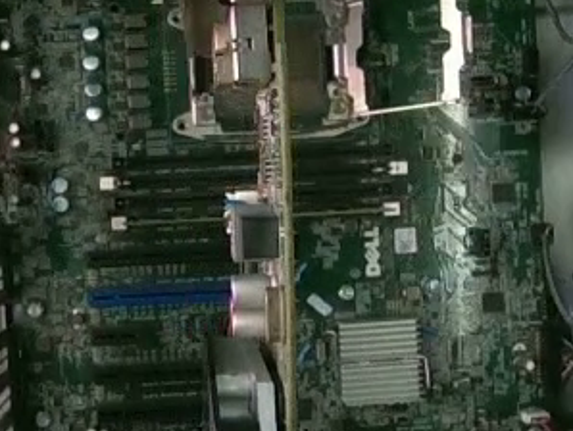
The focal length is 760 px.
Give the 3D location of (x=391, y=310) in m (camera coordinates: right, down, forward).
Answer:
(0.055, 0.051, 0.411)

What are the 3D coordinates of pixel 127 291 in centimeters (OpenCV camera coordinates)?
(-8.3, 4.0, 39.1)

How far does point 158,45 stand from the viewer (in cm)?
39.3

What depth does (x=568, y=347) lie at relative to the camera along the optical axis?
0.422 meters

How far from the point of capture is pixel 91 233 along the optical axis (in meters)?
0.390

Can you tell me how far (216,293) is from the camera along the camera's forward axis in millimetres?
397

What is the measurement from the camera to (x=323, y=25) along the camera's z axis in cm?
40.2

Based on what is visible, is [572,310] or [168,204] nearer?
[168,204]

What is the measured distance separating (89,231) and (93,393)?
0.086 meters

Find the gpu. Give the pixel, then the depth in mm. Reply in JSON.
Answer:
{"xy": [249, 408], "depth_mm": 133}

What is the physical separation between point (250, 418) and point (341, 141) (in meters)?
0.287

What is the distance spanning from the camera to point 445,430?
415 millimetres

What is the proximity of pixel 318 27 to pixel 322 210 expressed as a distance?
3.75 inches

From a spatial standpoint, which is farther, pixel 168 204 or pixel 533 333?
pixel 533 333

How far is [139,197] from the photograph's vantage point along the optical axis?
1.277 ft

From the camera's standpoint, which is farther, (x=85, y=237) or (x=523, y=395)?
(x=523, y=395)

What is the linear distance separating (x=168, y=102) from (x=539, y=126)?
0.198 meters

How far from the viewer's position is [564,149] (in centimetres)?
43.5
